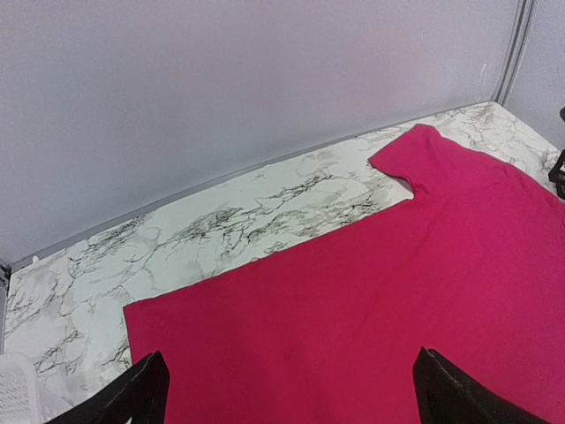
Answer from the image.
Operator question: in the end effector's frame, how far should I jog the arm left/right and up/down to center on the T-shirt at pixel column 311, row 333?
Right: 2.2 centimeters, down: 14.3 centimeters.
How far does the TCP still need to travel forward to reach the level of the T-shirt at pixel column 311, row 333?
Roughly 15.4 centimeters.
